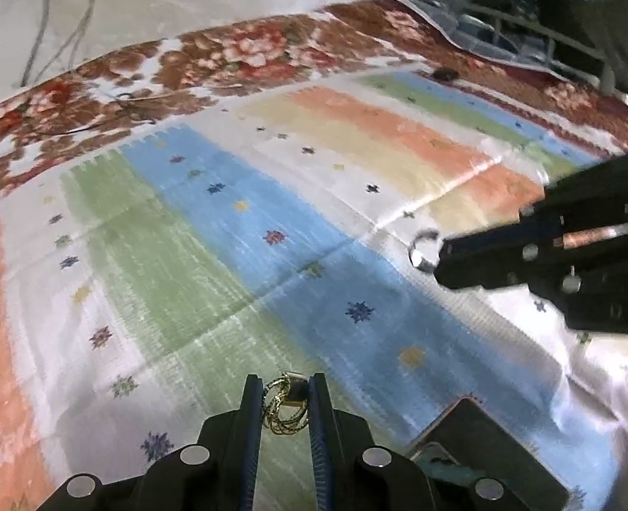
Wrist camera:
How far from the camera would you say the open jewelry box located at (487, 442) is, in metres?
0.161 m.
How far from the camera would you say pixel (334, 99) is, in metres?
0.659 m.
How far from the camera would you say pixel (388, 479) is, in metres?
0.066 m.
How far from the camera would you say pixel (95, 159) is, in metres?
0.499 m.
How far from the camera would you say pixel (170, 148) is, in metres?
0.510 m.
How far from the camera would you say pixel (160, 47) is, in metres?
0.767 m.
